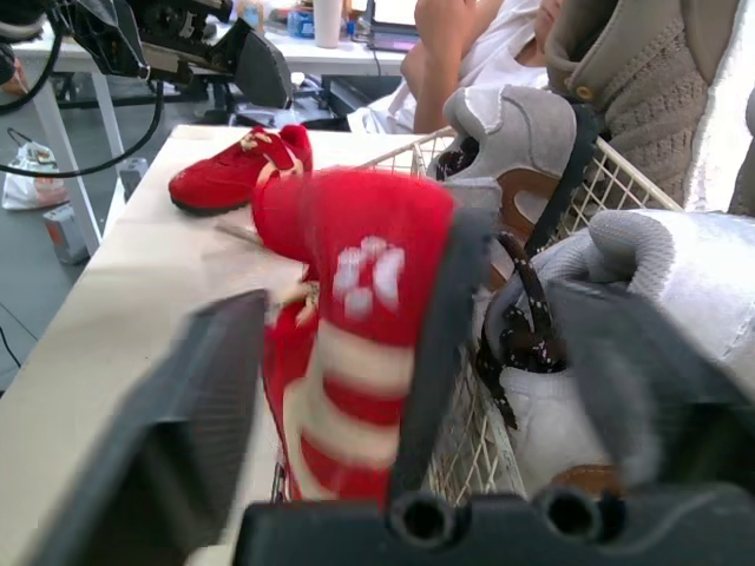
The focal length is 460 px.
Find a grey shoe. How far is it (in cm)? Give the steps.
Location: (520, 173)
Edges: (447, 120), (573, 188)
Apparent size = √((573 − 447)² + (188 − 120)²) = 143 px
Real size ≈ 6.8 cm
Depth = focal length × real size / apparent size = 460 × 6.8 / 143 = 21.9 cm
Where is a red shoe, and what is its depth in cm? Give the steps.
Location: (216, 185)
Edges: (175, 204), (307, 137)
Apparent size = √((307 − 175)² + (204 − 137)²) = 148 px
Real size ≈ 16.2 cm
Depth = focal length × real size / apparent size = 460 × 16.2 / 148 = 50.4 cm
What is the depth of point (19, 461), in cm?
25.6
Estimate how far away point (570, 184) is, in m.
0.21
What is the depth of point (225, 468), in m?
0.07
